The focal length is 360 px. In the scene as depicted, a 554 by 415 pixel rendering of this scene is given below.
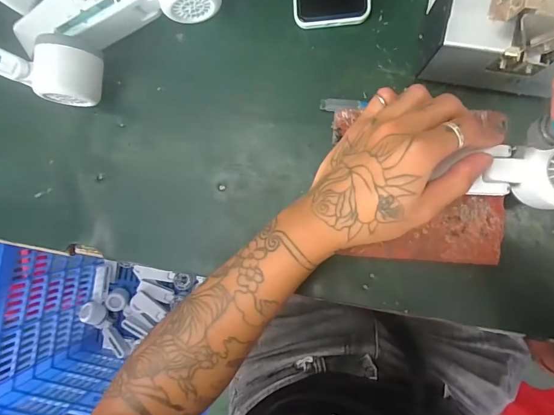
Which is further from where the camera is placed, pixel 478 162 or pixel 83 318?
pixel 83 318

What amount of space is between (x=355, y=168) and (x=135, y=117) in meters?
0.245

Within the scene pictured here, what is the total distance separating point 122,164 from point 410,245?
0.967 feet

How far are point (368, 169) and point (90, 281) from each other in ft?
3.413

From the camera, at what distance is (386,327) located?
0.517m

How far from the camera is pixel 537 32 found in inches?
10.30

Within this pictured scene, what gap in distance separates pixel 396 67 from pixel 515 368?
1.368 feet

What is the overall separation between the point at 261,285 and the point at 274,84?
0.210 meters

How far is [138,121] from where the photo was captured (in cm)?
38.2

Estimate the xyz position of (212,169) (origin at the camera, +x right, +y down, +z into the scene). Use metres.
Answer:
(-0.067, -0.040, 0.381)

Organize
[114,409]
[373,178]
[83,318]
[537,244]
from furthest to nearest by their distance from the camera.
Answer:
[83,318]
[537,244]
[114,409]
[373,178]

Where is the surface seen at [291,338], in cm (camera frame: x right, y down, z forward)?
(2.1, 18.4, 51.4)

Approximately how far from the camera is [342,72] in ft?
1.188

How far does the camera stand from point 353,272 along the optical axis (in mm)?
358

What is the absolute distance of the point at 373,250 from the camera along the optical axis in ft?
1.045

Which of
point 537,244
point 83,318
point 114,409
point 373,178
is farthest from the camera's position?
point 83,318

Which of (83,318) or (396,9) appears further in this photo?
(83,318)

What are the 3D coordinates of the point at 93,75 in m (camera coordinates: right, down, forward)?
(-0.185, -0.134, 0.368)

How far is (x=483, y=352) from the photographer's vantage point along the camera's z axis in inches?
19.04

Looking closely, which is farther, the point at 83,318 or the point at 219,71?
the point at 83,318

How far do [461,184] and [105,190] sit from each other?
1.106 ft

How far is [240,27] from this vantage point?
0.376 metres

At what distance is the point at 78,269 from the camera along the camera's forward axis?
102.3cm
